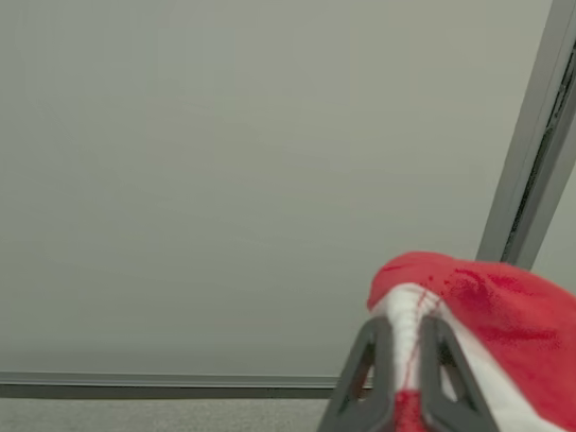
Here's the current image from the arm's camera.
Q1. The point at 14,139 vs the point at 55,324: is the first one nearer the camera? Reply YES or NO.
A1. YES

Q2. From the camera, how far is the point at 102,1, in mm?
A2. 427 millimetres

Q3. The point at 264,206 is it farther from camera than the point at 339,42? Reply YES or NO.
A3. YES

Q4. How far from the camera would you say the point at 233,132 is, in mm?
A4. 467 millimetres

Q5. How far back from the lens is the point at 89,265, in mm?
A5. 537 millimetres

